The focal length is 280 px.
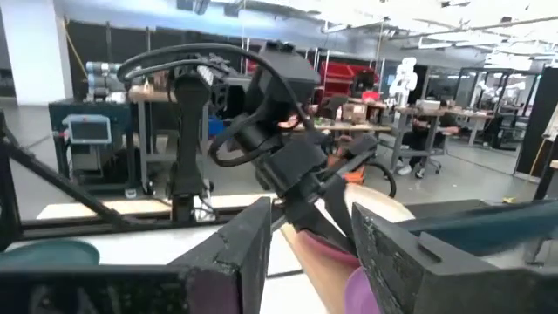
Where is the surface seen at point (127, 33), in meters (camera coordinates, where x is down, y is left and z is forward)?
(-1.661, 2.034, 3.744)

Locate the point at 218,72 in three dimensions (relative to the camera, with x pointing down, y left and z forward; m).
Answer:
(-0.131, 0.095, 0.434)

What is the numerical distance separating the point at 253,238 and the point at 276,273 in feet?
1.874

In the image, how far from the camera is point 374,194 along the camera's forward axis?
520 millimetres

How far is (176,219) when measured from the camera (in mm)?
716

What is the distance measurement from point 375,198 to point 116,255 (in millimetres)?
540

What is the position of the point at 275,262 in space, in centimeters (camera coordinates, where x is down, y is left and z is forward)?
(23.3, 0.9, 63.1)

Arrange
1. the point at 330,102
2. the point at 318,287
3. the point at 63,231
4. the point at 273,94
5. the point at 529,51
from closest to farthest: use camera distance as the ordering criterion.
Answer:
the point at 273,94 → the point at 318,287 → the point at 63,231 → the point at 330,102 → the point at 529,51

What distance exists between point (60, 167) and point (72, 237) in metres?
2.123

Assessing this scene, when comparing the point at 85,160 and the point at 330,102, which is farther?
the point at 330,102

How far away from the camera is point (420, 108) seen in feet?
10.751

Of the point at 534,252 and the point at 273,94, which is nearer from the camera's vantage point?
the point at 273,94

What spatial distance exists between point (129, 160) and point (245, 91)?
2.631 m

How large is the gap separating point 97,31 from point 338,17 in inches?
137.53

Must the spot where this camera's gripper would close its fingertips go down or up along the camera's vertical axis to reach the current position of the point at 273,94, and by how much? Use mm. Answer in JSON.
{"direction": "up", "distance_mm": 83}

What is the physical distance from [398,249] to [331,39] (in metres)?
5.246

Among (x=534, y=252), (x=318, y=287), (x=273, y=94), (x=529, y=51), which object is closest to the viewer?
(x=273, y=94)

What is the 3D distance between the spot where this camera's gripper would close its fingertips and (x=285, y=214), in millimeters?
189

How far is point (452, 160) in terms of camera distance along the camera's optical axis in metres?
4.721

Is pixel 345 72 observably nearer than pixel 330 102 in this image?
No

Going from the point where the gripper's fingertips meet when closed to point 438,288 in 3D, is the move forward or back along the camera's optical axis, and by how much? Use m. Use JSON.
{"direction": "back", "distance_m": 0.054}

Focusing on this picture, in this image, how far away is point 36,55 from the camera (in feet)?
12.318

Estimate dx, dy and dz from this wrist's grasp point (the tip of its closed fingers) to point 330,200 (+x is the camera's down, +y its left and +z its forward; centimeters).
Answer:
(2.5, -4.1, 18.5)

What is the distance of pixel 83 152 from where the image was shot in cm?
228.5

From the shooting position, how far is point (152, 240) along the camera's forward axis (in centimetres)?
65.5

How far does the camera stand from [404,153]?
11.361 ft

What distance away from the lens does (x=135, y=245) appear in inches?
24.87
